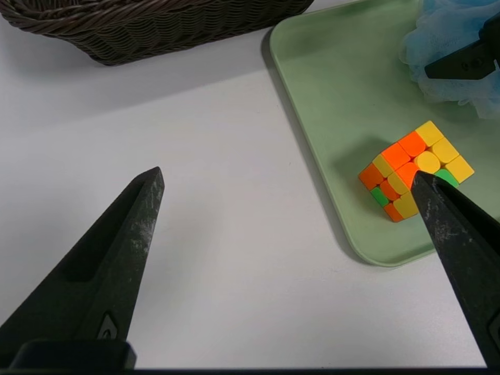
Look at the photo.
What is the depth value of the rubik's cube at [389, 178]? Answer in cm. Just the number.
27.0
